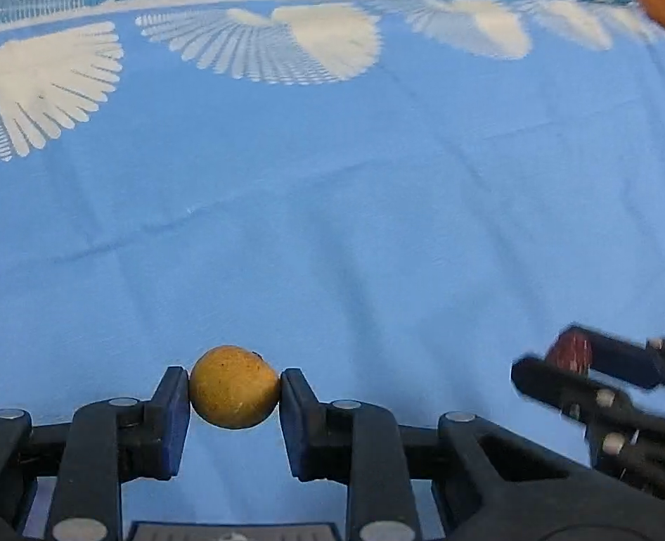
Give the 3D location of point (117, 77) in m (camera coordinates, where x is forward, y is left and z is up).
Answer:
(0.405, 0.183, 0.170)

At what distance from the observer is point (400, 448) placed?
90 millimetres

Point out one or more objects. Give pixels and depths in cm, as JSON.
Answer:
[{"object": "round yellow-orange fruit", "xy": [234, 394], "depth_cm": 13.4}, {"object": "blue tablecloth", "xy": [323, 220], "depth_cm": 37.3}]

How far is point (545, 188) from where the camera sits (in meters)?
0.474

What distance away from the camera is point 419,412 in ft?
0.996

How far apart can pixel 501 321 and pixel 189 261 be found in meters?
0.220

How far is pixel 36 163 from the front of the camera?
333 millimetres

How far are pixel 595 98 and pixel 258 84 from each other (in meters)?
0.482

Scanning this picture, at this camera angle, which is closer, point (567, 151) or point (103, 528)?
point (103, 528)

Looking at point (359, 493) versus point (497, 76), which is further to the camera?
point (497, 76)

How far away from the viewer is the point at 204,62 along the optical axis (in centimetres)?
44.7

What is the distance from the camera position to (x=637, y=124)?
2.086 ft

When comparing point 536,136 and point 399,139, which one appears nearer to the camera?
point 399,139

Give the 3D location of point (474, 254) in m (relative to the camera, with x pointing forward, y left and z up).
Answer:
(0.394, -0.110, 0.012)

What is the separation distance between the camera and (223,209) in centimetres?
35.5

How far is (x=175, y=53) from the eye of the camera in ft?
1.453

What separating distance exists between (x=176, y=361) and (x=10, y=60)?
1.058 feet

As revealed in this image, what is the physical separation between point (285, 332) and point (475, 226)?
0.190 meters
